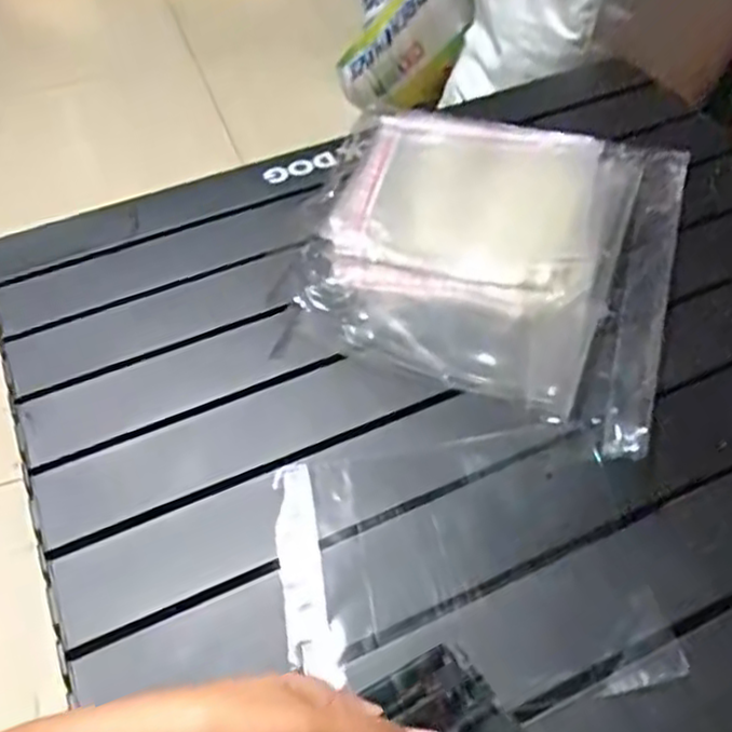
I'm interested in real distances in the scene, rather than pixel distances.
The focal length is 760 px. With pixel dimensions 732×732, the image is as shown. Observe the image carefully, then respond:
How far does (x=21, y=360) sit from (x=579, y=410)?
359mm

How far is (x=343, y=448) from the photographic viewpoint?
438 millimetres

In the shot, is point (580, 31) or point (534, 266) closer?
point (534, 266)

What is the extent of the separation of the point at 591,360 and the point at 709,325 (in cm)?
8.8

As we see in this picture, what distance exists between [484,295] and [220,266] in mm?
190

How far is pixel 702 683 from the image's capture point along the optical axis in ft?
1.112

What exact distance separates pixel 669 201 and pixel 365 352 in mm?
256

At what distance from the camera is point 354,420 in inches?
17.64

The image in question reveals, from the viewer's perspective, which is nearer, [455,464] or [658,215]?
[455,464]

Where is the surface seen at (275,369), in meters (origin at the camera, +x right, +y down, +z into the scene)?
(-0.057, 0.002, 0.477)

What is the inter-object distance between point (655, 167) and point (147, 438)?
424mm

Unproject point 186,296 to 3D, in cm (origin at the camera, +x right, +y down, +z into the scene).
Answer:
(-12.7, -4.9, 53.2)

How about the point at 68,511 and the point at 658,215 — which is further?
the point at 658,215

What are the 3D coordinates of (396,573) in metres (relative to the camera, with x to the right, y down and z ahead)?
(0.016, 0.106, 0.386)

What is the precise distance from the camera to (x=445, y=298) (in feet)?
1.664

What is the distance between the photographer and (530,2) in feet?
2.551

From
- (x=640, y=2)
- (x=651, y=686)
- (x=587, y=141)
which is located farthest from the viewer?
(x=640, y=2)

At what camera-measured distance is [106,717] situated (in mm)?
267

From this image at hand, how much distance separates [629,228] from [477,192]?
0.112 meters

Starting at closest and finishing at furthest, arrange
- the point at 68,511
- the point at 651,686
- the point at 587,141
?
the point at 651,686
the point at 68,511
the point at 587,141

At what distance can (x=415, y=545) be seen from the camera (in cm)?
39.6

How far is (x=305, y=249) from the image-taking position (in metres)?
0.533

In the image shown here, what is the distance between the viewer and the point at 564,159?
0.584 m
